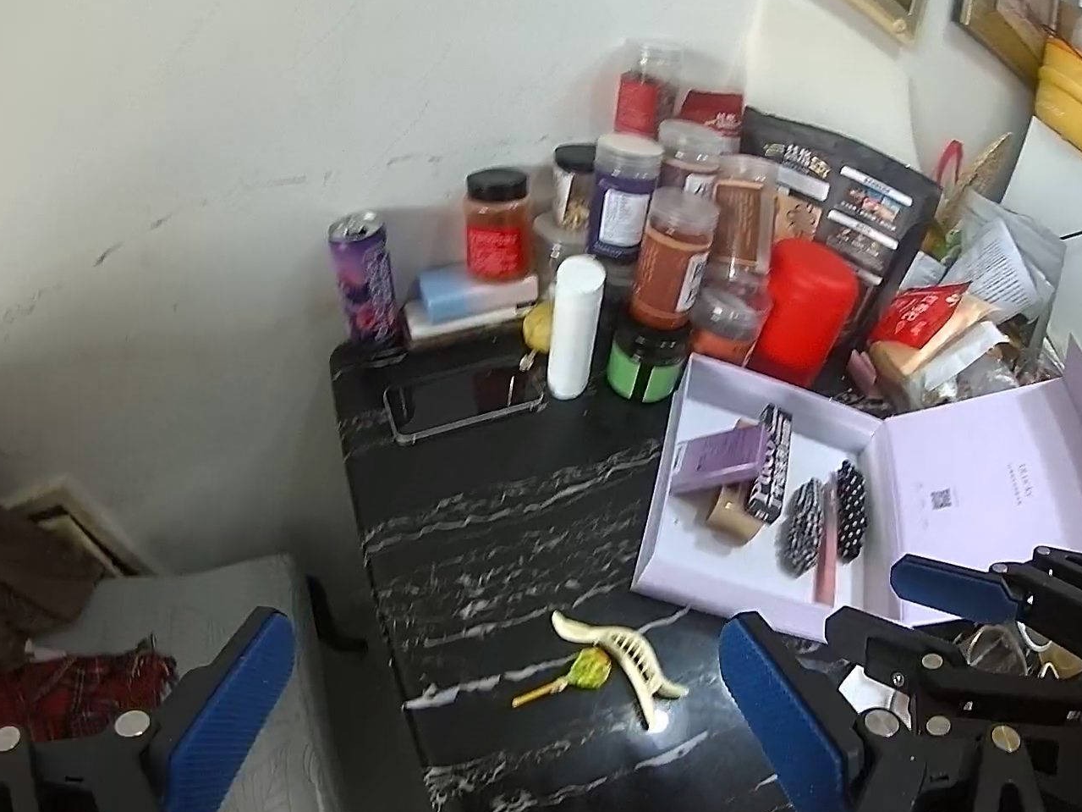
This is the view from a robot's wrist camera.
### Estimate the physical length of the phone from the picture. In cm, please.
15.2 centimeters

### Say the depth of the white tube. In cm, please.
41.3 centimeters

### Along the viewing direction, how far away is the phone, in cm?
49.6 centimeters

